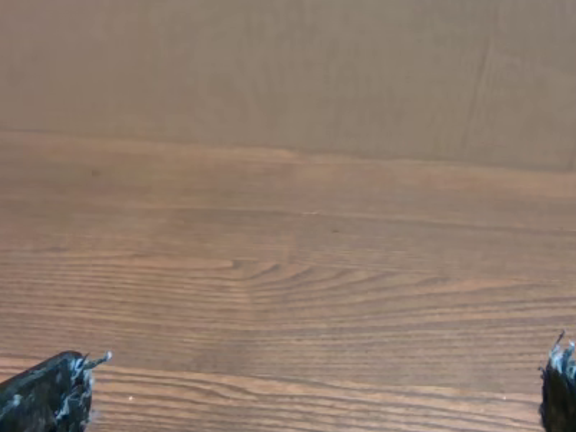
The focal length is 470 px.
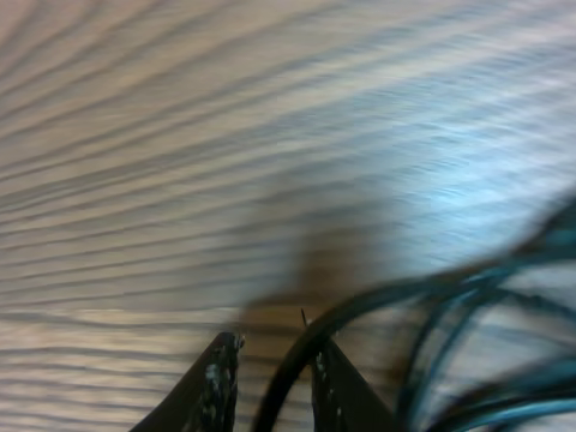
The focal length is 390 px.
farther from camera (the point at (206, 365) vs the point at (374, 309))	The point at (374, 309).
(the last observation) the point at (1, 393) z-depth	13.7 cm.
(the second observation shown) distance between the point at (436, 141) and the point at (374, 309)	5.3 cm.
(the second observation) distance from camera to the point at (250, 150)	12.8 cm.
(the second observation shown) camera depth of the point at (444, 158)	11.7 cm.
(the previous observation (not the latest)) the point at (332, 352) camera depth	32.1 cm.
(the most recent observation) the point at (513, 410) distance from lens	10.8 cm.
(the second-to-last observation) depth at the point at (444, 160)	60.6 cm.
